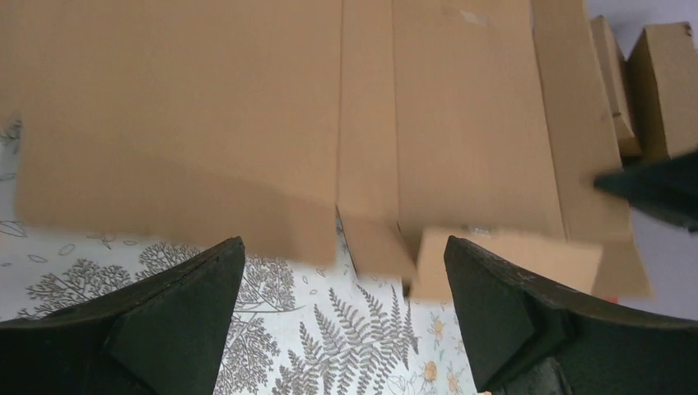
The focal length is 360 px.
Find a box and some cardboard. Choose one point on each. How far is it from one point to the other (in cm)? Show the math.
Box: at (211, 136), depth ~ 23.4 cm
Cardboard: at (663, 61), depth ~ 55.9 cm
Gap across the image ~ 61.7 cm
Depth gap = 55.9 - 23.4 = 32.5 cm
Total distance = sqrt(gap across the image**2 + depth gap**2) = sqrt(61.7**2 + 32.5**2) = 69.7 cm
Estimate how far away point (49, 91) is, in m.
0.19
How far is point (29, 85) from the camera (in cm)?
18.6
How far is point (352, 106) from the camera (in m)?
0.30
